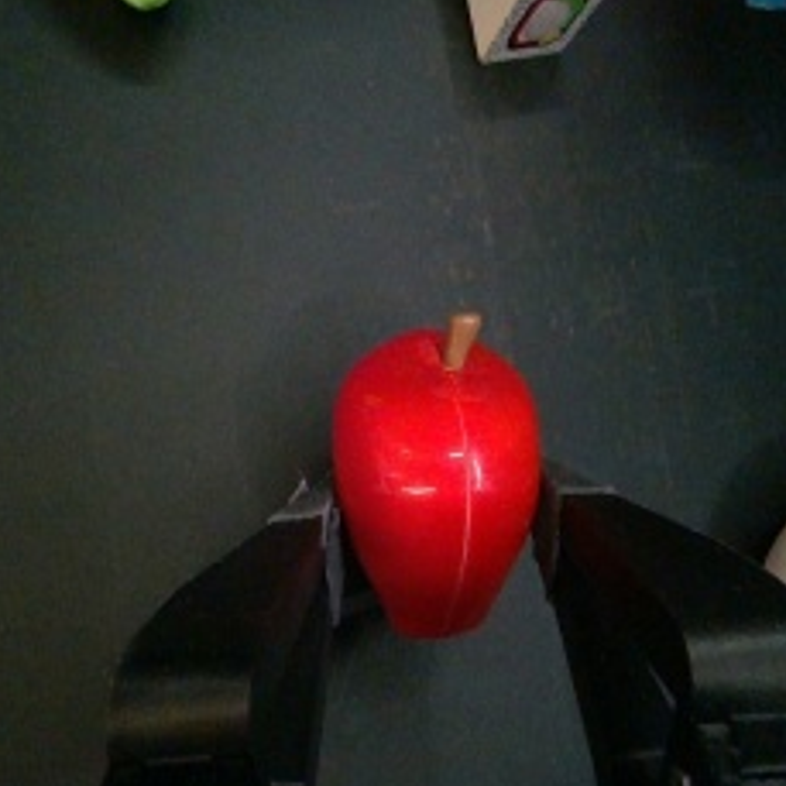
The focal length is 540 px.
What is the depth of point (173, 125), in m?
0.196
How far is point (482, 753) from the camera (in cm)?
19.8
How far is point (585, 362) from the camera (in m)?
0.228
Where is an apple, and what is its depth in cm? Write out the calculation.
Pixel: (437, 437)
Edges: (345, 512), (538, 448)
Apparent size = sqrt((538 - 345)^2 + (512 - 448)^2) = 203 px
Physical size: about 4.4 cm
Depth = focal length * physical size / apparent size = 540 * 4.4 / 203 = 11.7 cm
